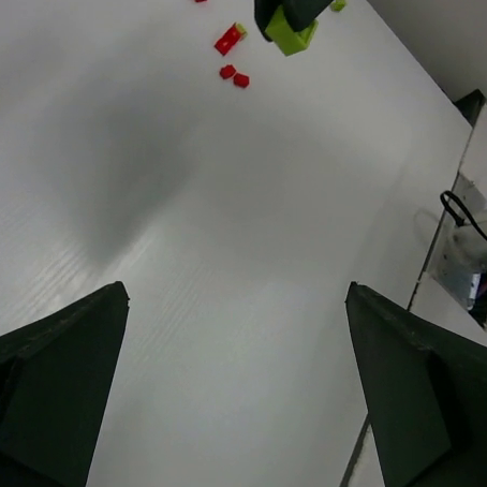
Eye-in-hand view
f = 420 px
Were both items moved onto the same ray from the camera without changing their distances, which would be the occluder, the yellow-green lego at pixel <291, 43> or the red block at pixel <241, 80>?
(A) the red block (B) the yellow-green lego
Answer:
(B)
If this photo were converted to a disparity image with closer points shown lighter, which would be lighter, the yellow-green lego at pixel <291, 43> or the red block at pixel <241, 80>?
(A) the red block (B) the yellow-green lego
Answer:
(B)
